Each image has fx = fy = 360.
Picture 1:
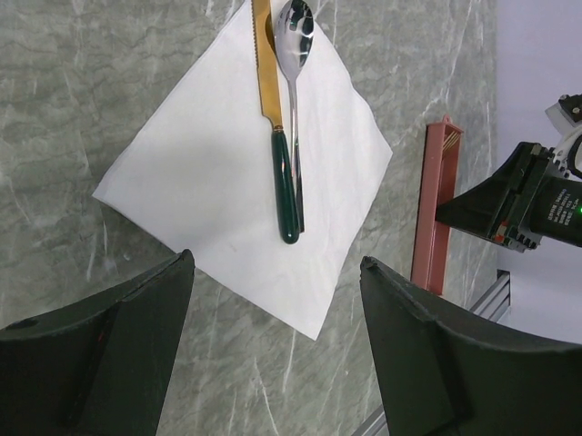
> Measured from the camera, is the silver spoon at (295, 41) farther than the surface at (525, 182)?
no
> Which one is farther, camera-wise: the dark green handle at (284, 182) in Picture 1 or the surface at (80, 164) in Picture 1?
The dark green handle at (284, 182) in Picture 1 is further away.
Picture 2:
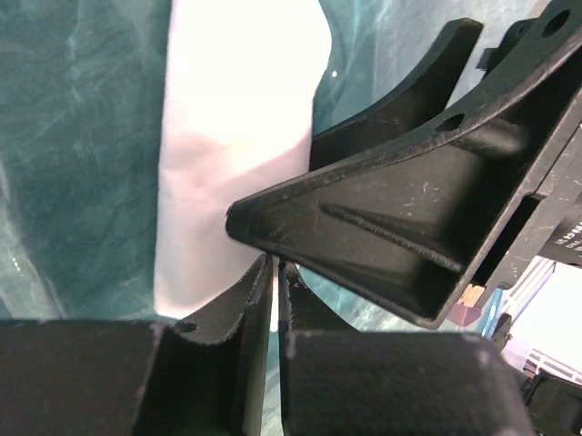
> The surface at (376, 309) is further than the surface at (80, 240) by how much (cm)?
About 15.5 centimetres.
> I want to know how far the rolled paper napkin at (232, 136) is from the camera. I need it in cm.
13.6 centimetres.
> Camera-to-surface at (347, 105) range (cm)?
Estimated at 20.6 centimetres.
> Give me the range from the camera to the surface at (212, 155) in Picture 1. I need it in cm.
Roughly 22.7 centimetres from the viewpoint.
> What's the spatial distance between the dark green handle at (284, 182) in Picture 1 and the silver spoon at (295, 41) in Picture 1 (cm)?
Looks like 9.8 centimetres.
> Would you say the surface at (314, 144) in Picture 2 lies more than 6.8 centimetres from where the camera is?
yes
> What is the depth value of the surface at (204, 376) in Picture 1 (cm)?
Approximately 23.9 centimetres.
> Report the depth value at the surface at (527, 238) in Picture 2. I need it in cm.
The camera is 11.5 centimetres from the surface at (527, 238) in Picture 2.
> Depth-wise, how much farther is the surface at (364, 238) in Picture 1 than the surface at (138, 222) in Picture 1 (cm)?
It's 14.9 centimetres deeper.
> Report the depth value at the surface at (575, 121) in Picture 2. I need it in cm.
Roughly 9.1 centimetres.
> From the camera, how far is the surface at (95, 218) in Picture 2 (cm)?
Depth: 14.0 centimetres.
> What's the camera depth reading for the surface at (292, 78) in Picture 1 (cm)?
It's 26.5 centimetres away.
